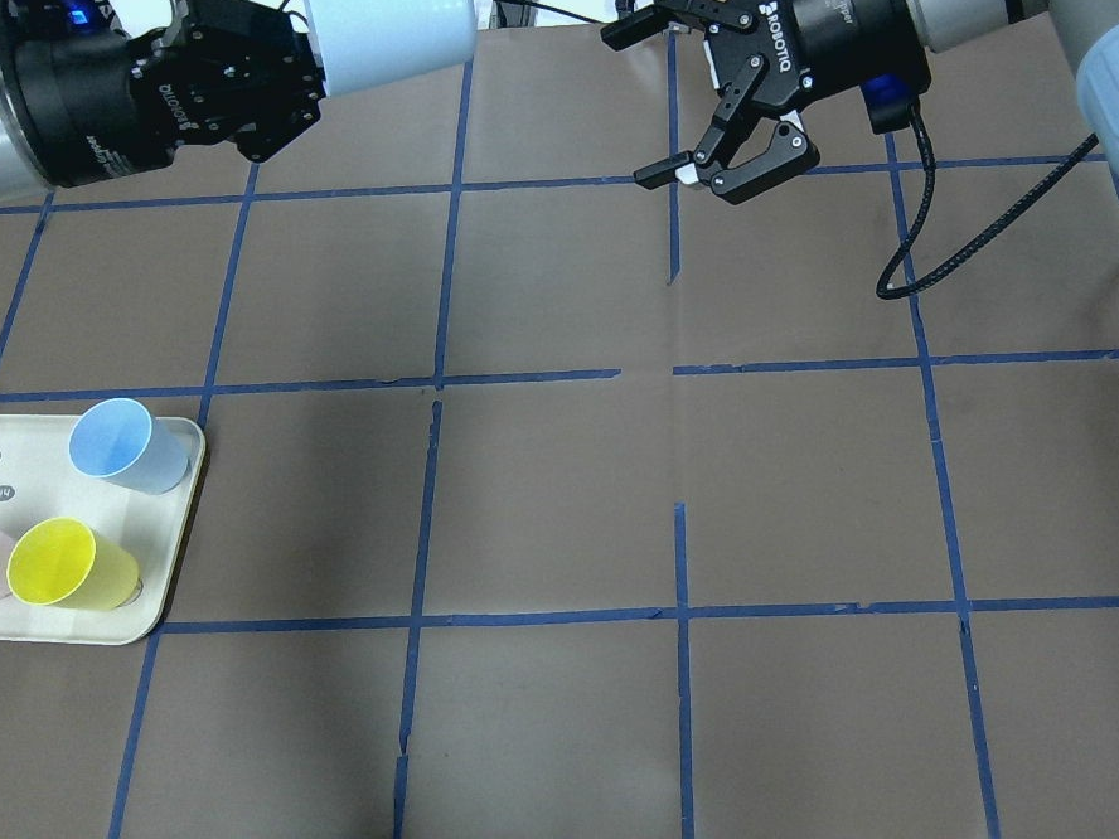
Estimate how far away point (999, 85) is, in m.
1.005
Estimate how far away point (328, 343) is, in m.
0.920
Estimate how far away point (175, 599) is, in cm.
81.4
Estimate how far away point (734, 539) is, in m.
0.808
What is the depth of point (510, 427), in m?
0.869
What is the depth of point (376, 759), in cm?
74.8
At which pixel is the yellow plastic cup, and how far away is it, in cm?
(56, 561), 79.6 cm
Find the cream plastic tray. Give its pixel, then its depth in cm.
(150, 528), 84.1 cm
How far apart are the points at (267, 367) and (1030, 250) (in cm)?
79.9
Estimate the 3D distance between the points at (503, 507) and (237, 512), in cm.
25.8
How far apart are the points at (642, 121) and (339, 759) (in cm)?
72.4
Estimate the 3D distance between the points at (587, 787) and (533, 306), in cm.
46.5
